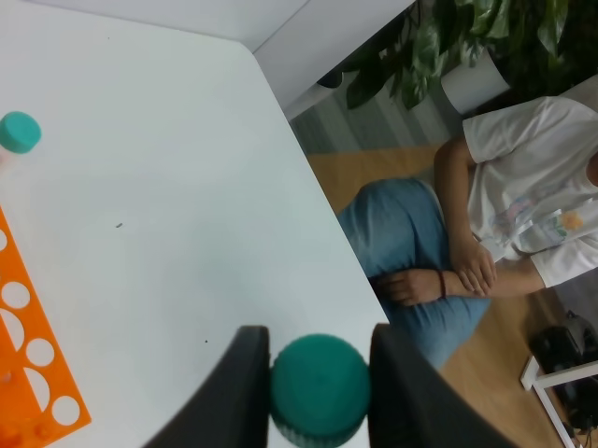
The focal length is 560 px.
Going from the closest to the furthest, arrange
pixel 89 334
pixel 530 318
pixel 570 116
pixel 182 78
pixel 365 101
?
pixel 89 334 → pixel 182 78 → pixel 570 116 → pixel 365 101 → pixel 530 318

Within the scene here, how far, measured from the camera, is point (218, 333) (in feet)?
1.645

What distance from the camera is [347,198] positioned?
2212 mm

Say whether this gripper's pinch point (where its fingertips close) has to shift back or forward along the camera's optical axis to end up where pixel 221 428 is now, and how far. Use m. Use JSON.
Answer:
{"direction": "back", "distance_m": 0.041}

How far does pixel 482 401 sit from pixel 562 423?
845 mm

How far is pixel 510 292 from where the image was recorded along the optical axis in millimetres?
1341

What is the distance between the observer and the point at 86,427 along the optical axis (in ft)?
1.240

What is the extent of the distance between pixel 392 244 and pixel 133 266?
2.892ft

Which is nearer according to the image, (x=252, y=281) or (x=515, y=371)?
(x=252, y=281)

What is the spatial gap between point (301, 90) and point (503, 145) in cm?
51.8

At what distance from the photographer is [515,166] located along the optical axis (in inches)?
50.86

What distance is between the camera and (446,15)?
4.449 feet

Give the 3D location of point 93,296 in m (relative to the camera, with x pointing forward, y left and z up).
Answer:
(0.425, 0.157, -0.051)

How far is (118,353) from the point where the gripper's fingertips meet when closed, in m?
0.333

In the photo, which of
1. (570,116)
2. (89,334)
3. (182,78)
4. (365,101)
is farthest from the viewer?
(365,101)

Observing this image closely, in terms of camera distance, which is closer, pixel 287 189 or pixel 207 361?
pixel 207 361

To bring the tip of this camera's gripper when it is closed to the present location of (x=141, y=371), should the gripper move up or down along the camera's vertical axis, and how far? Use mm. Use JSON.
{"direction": "down", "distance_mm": 78}

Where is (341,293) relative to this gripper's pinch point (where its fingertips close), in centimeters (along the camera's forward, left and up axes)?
(55.3, -4.1, -4.9)

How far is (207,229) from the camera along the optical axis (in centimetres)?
55.1

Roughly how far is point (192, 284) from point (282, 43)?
1.554ft

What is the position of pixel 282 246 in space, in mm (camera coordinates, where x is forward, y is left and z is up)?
(629, 24, -22)

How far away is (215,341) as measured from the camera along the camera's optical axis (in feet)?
1.626

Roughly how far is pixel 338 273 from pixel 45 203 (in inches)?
14.23

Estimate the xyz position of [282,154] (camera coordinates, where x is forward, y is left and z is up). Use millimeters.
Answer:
(717, 28, 93)

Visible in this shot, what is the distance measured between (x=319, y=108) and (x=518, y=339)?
1747mm

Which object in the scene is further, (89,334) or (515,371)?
(515,371)

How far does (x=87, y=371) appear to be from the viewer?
1.296ft
